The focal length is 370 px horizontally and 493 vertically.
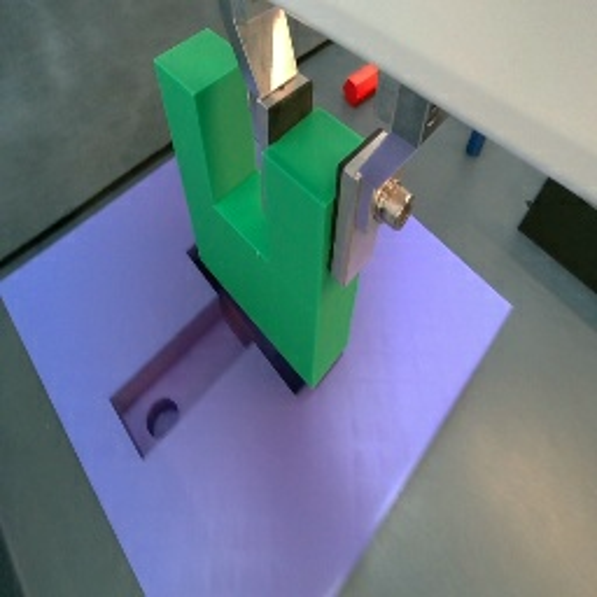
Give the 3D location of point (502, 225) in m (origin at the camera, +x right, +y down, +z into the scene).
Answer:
(0.194, -0.052, 0.332)

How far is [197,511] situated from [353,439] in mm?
83

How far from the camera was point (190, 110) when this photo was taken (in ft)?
0.523

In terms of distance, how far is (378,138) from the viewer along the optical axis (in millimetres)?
119

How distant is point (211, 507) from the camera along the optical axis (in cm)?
17.6

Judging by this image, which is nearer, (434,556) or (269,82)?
(269,82)

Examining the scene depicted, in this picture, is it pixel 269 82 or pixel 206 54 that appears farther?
pixel 206 54

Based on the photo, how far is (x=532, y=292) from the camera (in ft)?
0.988

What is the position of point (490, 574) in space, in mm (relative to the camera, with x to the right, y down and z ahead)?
(118, 122, 214)

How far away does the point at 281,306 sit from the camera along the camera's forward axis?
7.08 inches

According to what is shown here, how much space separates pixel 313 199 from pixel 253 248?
5.8 centimetres

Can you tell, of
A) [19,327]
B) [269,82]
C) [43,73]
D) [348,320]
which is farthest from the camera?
[43,73]

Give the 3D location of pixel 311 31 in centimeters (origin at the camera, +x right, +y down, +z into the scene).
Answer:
(2.4, -24.1, 43.2)

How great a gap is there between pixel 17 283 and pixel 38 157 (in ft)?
0.378

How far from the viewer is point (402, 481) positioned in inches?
7.23

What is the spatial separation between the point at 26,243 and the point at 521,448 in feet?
1.315

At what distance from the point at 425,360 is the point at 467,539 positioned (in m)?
0.090

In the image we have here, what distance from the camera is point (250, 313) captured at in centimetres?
21.3

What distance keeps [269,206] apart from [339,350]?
3.17 inches

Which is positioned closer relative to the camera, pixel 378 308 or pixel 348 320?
pixel 348 320

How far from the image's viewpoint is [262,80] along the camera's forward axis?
5.05 inches

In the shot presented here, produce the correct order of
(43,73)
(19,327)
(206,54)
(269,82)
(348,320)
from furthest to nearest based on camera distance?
(43,73) → (19,327) → (348,320) → (206,54) → (269,82)

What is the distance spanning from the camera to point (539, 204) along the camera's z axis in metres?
0.306
